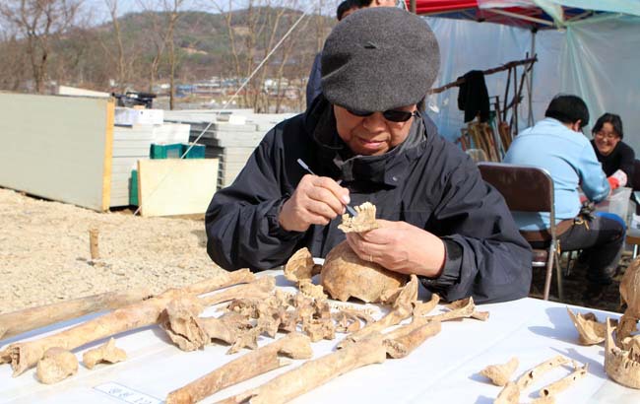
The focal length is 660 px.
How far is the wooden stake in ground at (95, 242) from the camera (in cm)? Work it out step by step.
Edge pixels: (93, 228), (94, 260)
True size ≈ 25.8 cm
Size in pixels = √((94 − 93)² + (260 − 228)²) = 32 px
Distance = focal length × true size ÷ size in pixels = 660 × 25.8 ÷ 32 = 532.1 cm
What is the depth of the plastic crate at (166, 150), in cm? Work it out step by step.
Edge pixels: (149, 151), (182, 150)
True size ≈ 37.2 cm
Size in pixels = √((182 − 149)² + (151 − 150)²) = 33 px
Distance = focal length × true size ÷ size in pixels = 660 × 37.2 ÷ 33 = 744.0 cm
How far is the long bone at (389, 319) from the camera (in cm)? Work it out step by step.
Edge pixels: (337, 348), (415, 275)
True size ≈ 22.3 cm
Size in pixels = √((415 − 337)² + (348 − 275)²) = 107 px
Distance = focal length × true size ÷ size in pixels = 660 × 22.3 ÷ 107 = 137.6 cm
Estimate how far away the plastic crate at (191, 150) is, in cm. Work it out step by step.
Edge pixels: (181, 151), (205, 151)
True size ≈ 26.9 cm
Size in pixels = 205 − 181 = 24 px
Distance = focal length × true size ÷ size in pixels = 660 × 26.9 ÷ 24 = 739.8 cm
